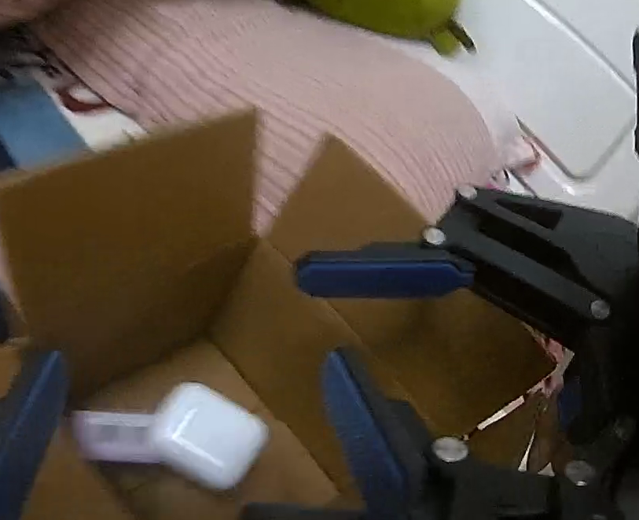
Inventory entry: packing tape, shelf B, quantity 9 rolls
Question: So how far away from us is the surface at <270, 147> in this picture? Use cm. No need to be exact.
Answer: approx. 37 centimeters

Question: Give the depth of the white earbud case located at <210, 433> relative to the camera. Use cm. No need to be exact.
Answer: approx. 22 centimeters

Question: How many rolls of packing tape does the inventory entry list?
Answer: 9 rolls

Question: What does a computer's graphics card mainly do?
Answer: It processes and renders images for display on a screen.

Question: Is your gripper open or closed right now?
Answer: My gripper is open, with its fingers spread apart.

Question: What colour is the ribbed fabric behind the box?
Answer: The ribbed fabric is pale pink.

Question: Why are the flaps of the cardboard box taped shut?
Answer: They aren't; the box is open.

